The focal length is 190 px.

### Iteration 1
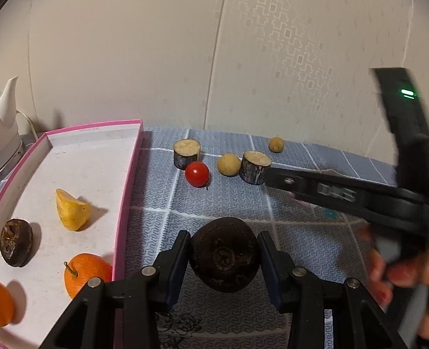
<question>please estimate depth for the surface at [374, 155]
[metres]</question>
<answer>0.350 metres</answer>
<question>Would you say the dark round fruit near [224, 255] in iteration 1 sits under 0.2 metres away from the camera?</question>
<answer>yes</answer>
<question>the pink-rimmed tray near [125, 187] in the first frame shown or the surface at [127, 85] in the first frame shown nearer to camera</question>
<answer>the pink-rimmed tray near [125, 187] in the first frame shown</answer>

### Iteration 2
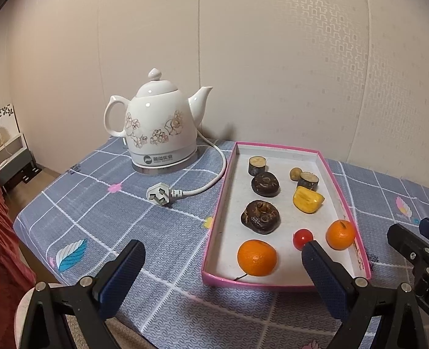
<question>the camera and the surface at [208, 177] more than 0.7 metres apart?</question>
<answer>no</answer>
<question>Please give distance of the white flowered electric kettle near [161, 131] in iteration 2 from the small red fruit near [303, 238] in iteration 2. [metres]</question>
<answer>0.277 metres</answer>
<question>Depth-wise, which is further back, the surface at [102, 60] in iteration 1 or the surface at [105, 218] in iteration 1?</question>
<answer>the surface at [102, 60] in iteration 1</answer>
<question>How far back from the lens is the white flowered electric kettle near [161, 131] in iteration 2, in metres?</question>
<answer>0.318 metres</answer>
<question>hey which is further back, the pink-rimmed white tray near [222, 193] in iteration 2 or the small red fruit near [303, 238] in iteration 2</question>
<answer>the pink-rimmed white tray</answer>
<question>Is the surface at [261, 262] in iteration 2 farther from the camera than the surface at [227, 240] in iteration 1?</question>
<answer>yes</answer>
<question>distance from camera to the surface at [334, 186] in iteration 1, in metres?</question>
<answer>0.087 metres</answer>
